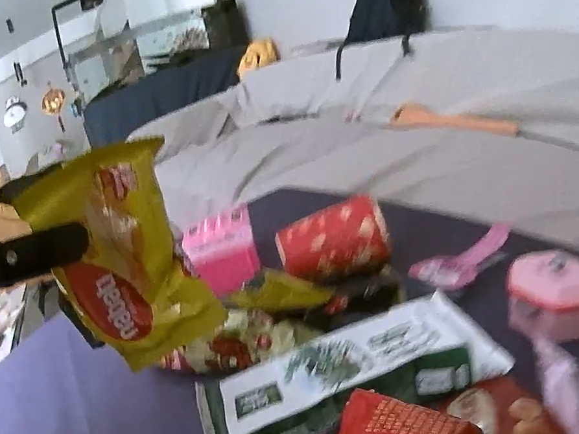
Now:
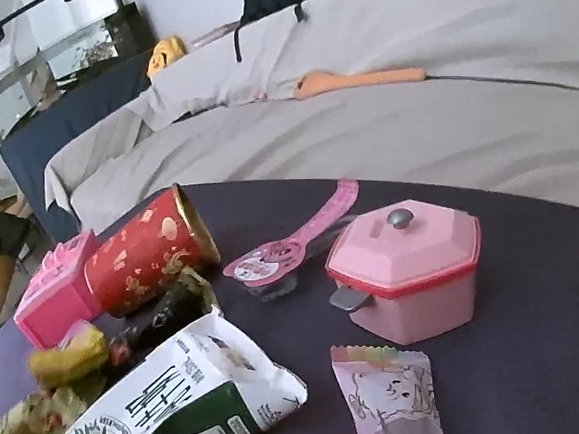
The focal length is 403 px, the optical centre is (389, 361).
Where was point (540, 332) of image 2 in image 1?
out of view
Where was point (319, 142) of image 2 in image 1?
[432, 177]
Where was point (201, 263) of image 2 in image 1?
[382, 261]
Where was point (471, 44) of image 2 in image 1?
[562, 109]
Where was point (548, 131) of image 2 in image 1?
out of view
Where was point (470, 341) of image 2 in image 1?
out of view
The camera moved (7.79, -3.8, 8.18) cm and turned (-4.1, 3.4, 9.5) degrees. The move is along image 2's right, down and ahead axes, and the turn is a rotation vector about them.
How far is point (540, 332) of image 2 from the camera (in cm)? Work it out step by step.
In image 1: out of view, so can't triangulate
Depth by eye ≈ 16.0 cm
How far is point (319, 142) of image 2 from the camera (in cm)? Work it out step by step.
In image 1: (432, 177)
Lens distortion: too large to triangulate
Depth by eye ≈ 48.9 cm
